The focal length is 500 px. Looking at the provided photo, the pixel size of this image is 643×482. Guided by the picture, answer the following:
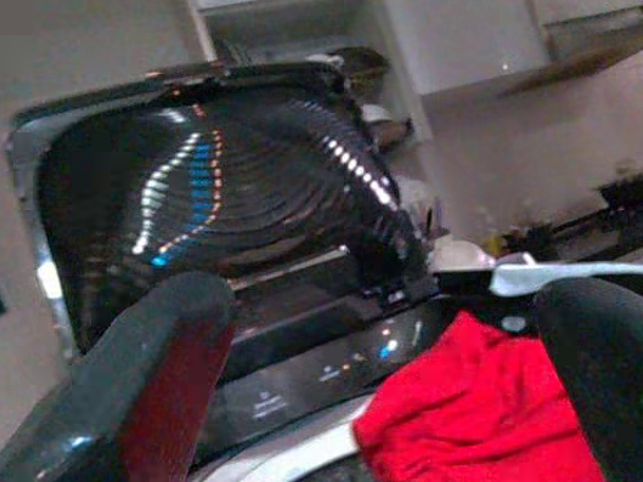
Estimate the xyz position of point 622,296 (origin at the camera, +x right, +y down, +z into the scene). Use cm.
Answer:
(4.9, 0.9, 7.8)

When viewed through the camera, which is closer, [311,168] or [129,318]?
[129,318]

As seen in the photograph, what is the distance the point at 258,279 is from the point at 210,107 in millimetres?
261

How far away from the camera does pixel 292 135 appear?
70.9 centimetres

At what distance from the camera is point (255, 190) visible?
0.664 meters

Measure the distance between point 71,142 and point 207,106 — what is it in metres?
0.183

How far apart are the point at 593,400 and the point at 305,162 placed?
0.633 metres

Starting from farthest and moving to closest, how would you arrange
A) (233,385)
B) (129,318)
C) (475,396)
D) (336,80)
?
(336,80)
(233,385)
(475,396)
(129,318)

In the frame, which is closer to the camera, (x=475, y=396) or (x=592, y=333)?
(x=592, y=333)

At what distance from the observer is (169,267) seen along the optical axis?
0.608m

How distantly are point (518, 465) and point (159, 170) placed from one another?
1.815 ft

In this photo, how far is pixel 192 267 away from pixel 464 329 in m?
0.387

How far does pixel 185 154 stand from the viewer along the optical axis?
66.7 cm

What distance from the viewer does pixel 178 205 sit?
0.634 meters

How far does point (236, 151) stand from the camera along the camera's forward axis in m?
0.683

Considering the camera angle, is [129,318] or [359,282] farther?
[359,282]

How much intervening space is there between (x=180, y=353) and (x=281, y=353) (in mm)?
589

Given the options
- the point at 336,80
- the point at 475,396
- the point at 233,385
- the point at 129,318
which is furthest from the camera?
the point at 336,80

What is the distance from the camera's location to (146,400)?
6.4 cm

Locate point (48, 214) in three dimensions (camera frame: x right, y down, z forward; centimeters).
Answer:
(-33.4, -3.2, 62.0)

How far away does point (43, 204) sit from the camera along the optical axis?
624 mm

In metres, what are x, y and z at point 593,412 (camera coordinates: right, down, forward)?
(0.046, 0.029, 0.081)

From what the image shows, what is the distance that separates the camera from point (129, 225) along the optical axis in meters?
0.615
